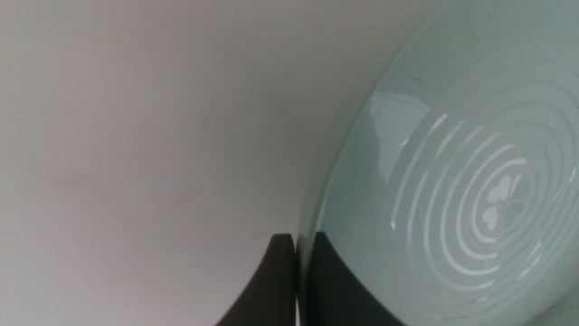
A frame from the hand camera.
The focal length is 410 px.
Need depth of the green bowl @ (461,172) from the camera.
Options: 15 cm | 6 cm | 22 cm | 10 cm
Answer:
15 cm
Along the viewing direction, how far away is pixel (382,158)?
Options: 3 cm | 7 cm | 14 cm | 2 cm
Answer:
14 cm
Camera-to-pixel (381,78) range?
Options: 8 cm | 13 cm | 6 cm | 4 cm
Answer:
13 cm
